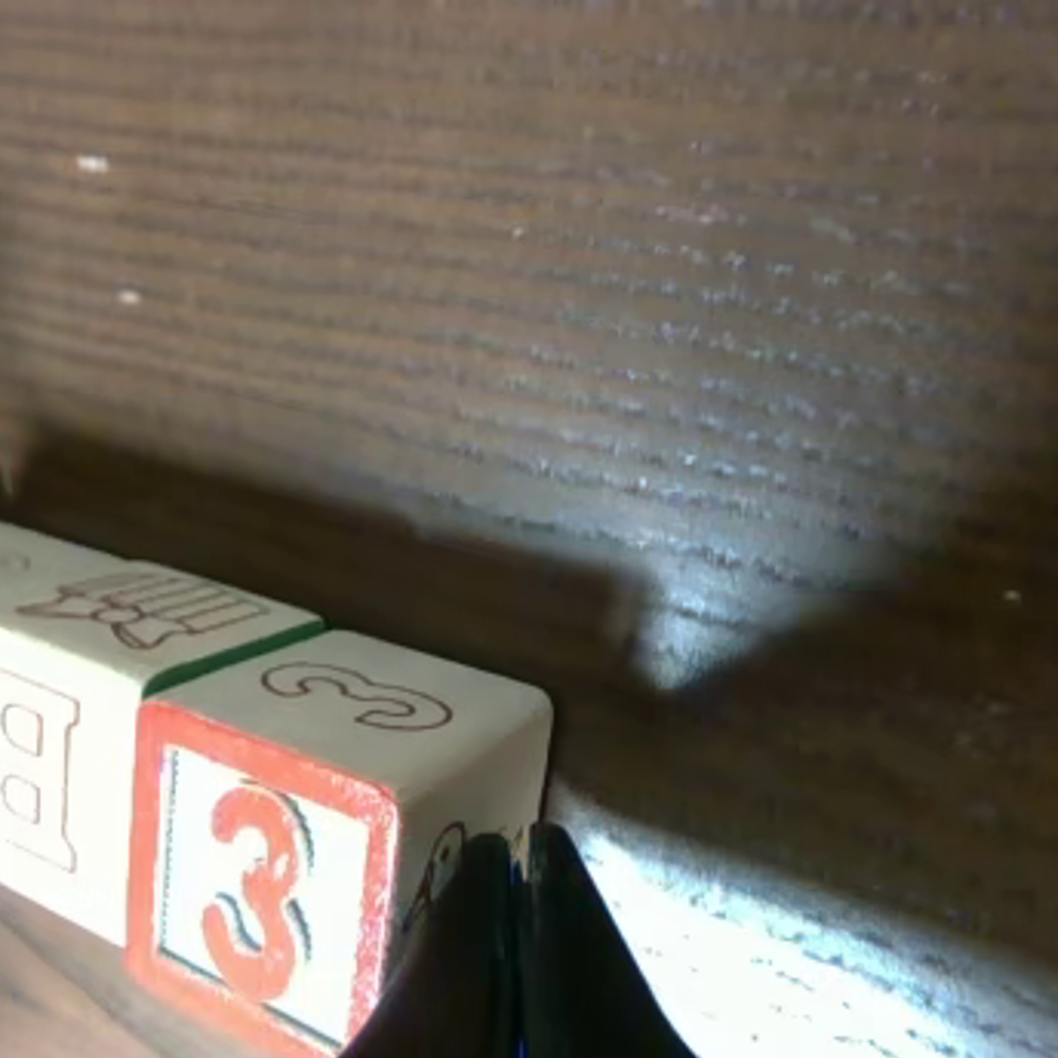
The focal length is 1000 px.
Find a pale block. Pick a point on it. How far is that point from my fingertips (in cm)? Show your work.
Where the fingertips would meet: at (493, 915), depth ~ 9.5 cm
Pale block: at (336, 755), depth ~ 8.6 cm
Forward = object depth - fingertip depth = 8.6 - 9.5 = -0.9 cm
Right of the fingertips ~ -1.3 cm
Down from the fingertips ~ -1.7 cm
Distance = sqrt(forward**2 + right**2 + down**2) = sqrt((-0.9)**2 + (-1.3)**2 + (-1.7)**2) = 2.3 cm
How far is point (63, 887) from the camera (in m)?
0.10
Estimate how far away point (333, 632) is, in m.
0.12
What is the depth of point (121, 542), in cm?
13.4
